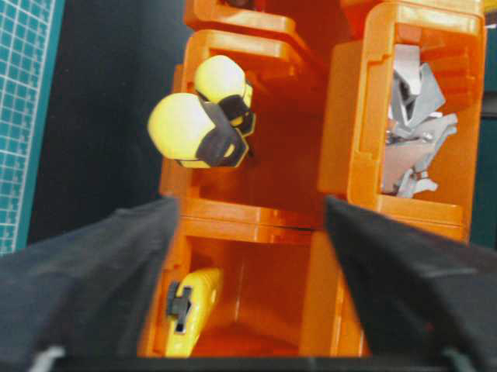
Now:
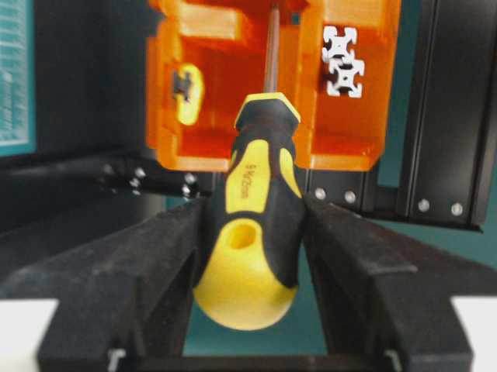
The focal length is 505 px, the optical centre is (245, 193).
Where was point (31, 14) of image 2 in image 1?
[32, 186]
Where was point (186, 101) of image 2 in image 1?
[179, 331]
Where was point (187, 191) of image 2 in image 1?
out of view
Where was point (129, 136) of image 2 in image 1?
hidden
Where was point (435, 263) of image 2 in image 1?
on the gripper
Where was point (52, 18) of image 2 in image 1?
[60, 189]
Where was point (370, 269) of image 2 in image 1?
on the gripper
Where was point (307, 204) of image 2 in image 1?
on the gripper
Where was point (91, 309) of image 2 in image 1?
on the gripper
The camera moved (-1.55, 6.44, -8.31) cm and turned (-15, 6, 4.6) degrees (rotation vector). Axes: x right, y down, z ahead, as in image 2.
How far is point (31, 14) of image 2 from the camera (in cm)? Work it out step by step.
Match in image 1: (32, 186)
Lens distortion: small
With the camera's turn undone = (32, 186) rotated by (15, -6, -4.6) degrees = (-48, 67)
Disparity in x = -48 - 31 = -79 px
Pixels from centre = -48 - 245 = -293 px
Depth = (focal length * move right - pixels from centre * move ahead) / disparity = (505 * (-1.55) - (-293) * (-8.31)) / (-79) = (-782.75 - 2434.83) / (-79) = -3217.58 / (-79) = 40.7 cm
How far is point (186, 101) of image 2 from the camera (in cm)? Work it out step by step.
Match in image 1: (179, 331)
Lens distortion: small
With the camera's turn undone = (179, 331) rotated by (15, -6, -4.6) degrees = (133, 204)
Disparity in y = 204 - 101 = 103 px
Pixels from centre = 204 - 193 = 11 px
Depth = (focal length * move down - pixels from centre * move ahead) / disparity = (505 * 6.44 - 11 * (-8.31)) / 103 = (3252.2 - (-91.41)) / 103 = 3343.61 / 103 = 32.5 cm
